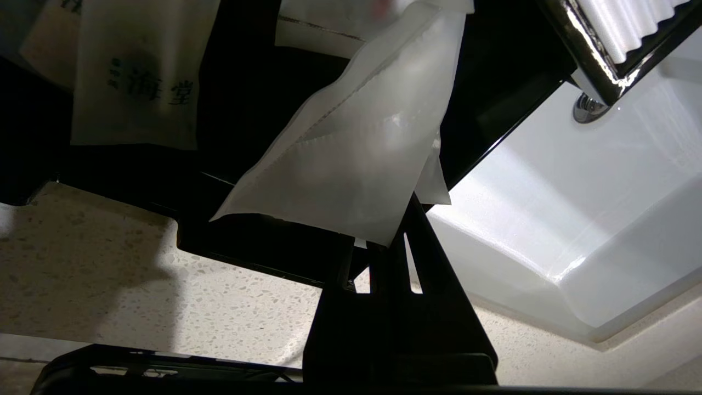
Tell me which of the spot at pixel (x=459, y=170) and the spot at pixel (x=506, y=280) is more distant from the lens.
spot at pixel (x=506, y=280)
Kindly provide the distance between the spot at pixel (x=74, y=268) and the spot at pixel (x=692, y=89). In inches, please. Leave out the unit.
22.6
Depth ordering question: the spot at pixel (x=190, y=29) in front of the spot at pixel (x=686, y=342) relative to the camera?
yes
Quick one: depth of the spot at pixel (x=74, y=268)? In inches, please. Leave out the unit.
7.2
